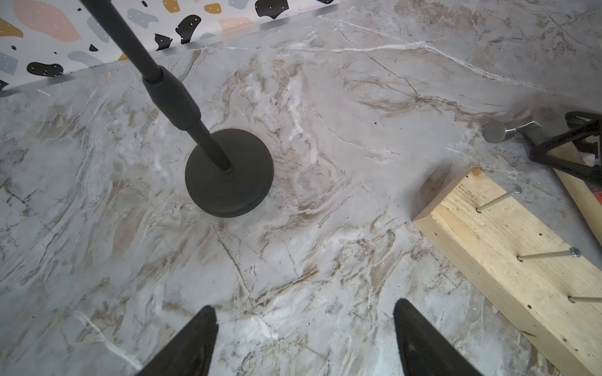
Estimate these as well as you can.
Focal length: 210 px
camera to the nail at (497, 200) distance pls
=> 190 millimeters
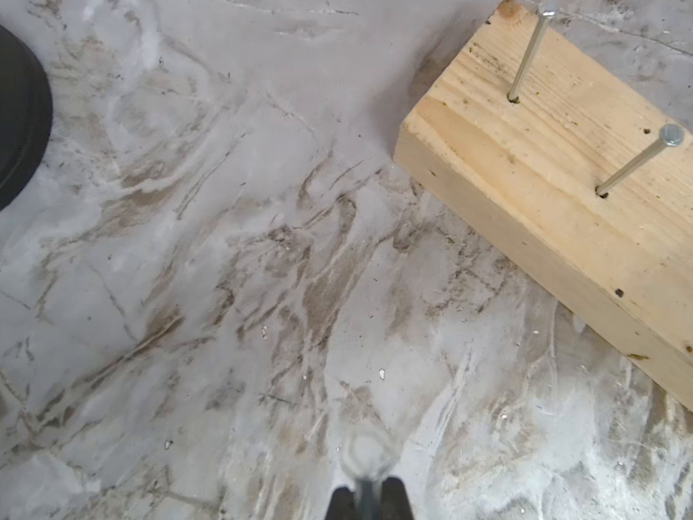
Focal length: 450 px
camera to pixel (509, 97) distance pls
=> 193 millimeters
